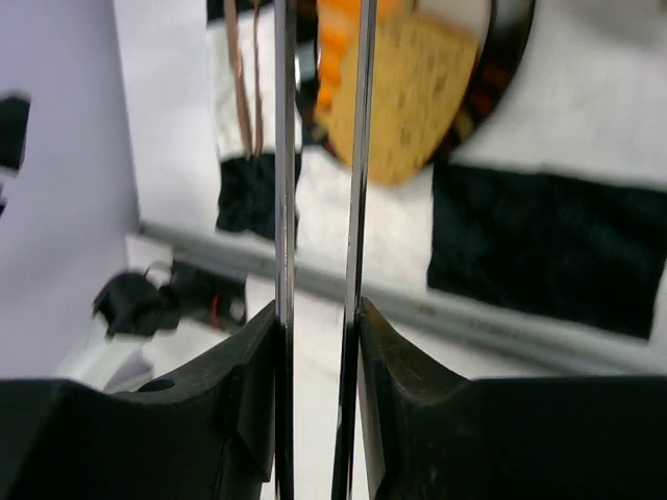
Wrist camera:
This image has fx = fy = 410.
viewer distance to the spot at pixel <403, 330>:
15 inches
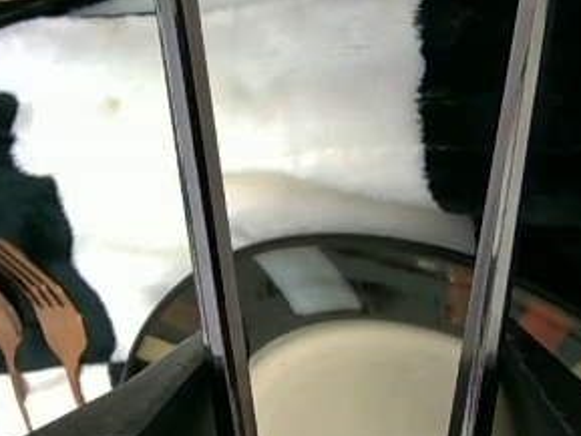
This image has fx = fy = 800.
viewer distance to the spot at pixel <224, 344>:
5 inches
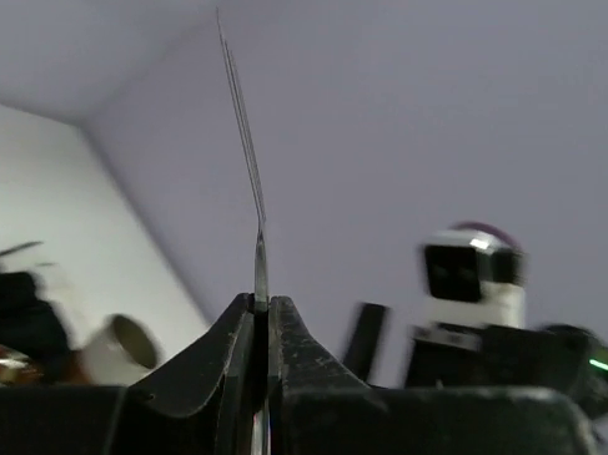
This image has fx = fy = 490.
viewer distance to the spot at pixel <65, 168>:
31 inches
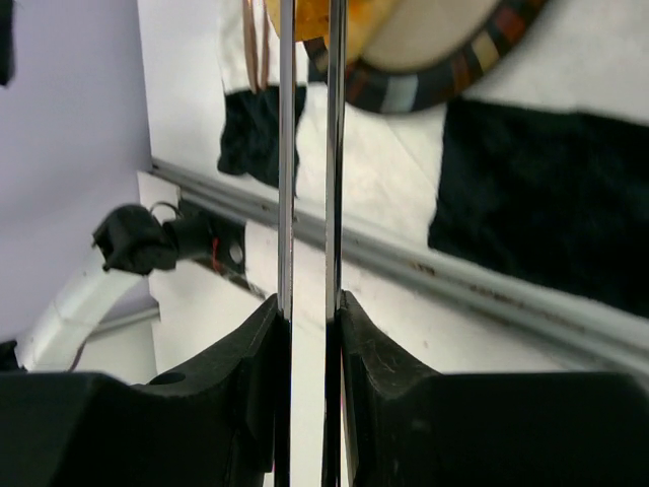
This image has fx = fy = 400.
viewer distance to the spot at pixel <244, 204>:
21 inches
